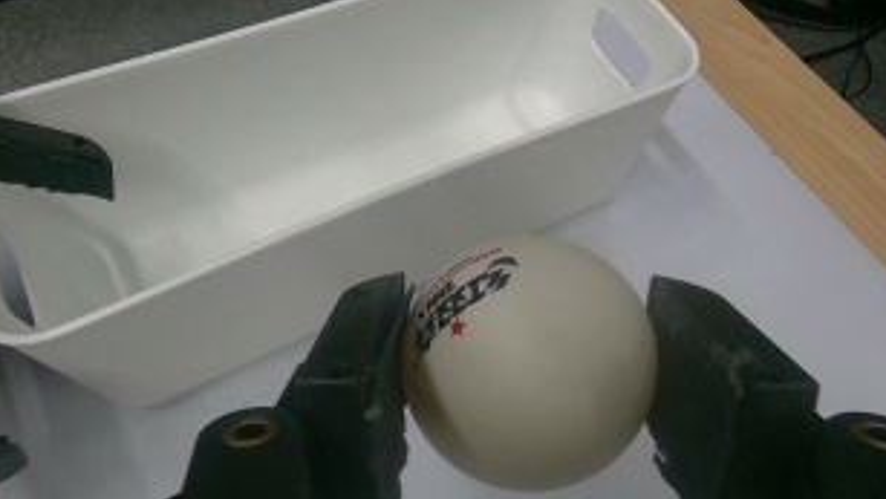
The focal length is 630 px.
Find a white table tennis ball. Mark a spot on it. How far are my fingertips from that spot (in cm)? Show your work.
Where the fingertips would meet: pixel (513, 330), depth: about 11.2 cm
White table tennis ball: pixel (529, 338), depth: about 8.4 cm
Ahead = object depth - fingertip depth = 8.4 - 11.2 = -2.8 cm
Right of the fingertips: about 0.0 cm
Down from the fingertips: about 0.0 cm
Straight-line distance = sqrt(ahead^2 + right^2 + down^2) = sqrt((-2.8)^2 + 0.0^2 + 0.0^2) = 2.8 cm
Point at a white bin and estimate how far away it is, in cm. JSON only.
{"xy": [402, 125], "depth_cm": 33.6}
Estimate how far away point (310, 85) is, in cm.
28.0
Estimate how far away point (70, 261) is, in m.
0.265
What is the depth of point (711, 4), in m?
0.446
